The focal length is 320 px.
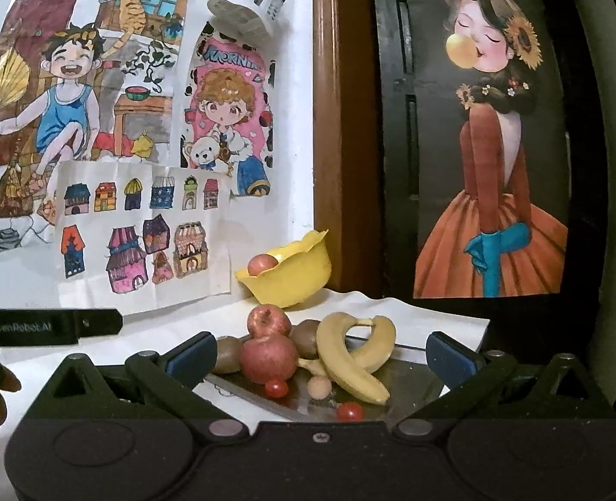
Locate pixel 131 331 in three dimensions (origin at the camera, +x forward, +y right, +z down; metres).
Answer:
(0.495, -0.310, 0.139)

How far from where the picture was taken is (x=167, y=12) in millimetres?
469

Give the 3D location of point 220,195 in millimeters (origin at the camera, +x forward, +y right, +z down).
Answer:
(652, -181, -114)

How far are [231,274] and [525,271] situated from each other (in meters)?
0.922

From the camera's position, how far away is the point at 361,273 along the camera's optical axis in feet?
2.861

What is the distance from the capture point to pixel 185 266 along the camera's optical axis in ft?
1.953

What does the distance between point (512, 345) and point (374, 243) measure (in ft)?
2.141

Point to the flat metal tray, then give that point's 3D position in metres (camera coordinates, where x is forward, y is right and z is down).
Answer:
(417, 385), at (0.341, 0.128, 0.158)

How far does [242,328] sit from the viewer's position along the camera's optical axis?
1.827ft

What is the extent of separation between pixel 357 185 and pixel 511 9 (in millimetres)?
960

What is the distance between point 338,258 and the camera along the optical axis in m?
0.789

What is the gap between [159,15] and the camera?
455 mm

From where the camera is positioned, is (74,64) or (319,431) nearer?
(319,431)

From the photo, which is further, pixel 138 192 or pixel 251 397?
pixel 138 192

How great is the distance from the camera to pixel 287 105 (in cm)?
78.4

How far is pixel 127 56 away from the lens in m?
0.432

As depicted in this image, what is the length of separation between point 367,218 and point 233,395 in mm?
642

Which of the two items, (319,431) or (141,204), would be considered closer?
(319,431)
